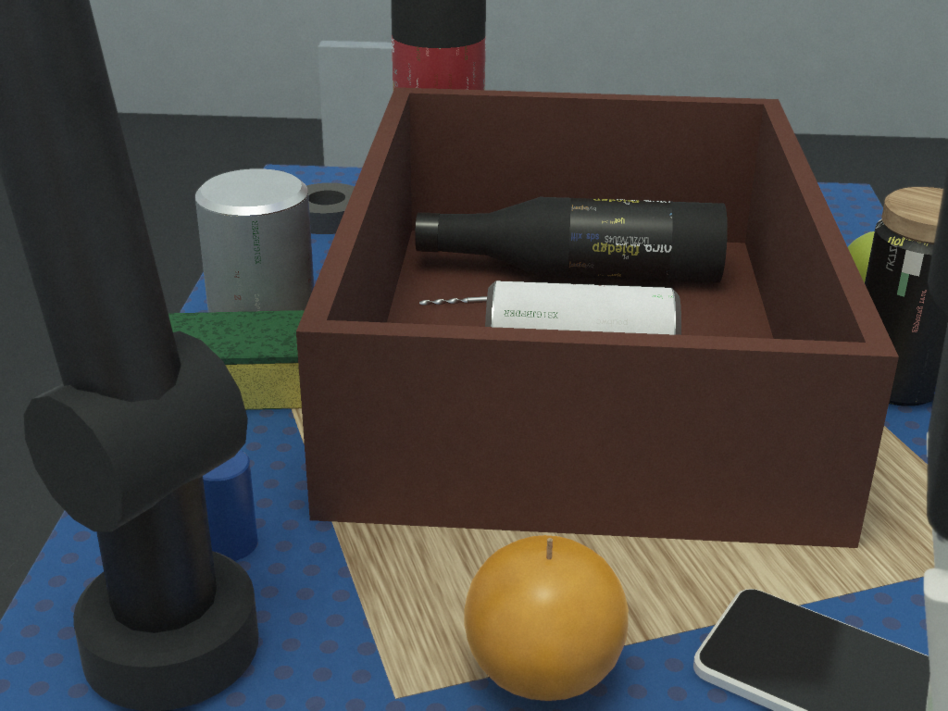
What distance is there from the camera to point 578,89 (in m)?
3.987

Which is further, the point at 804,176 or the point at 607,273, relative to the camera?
the point at 607,273

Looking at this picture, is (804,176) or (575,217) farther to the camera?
(575,217)

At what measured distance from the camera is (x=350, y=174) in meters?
1.121

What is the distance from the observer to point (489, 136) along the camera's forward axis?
960mm

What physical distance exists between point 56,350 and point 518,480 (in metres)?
0.261

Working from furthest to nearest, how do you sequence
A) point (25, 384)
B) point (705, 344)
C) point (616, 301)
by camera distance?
point (25, 384) → point (616, 301) → point (705, 344)

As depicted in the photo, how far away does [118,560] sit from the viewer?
0.529 m

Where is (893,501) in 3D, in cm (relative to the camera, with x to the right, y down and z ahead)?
(24.0, 8.3, 69.5)

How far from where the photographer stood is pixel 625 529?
2.172 feet

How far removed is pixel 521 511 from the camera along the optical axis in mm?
661

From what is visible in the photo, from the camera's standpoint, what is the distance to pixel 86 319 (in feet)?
1.555

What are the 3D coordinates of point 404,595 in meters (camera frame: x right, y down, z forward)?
(-0.036, 0.123, 0.621)

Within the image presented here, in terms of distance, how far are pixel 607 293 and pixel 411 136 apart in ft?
0.902

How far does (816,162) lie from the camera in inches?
149.08

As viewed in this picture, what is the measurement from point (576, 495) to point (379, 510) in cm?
10.9

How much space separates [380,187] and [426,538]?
0.842ft
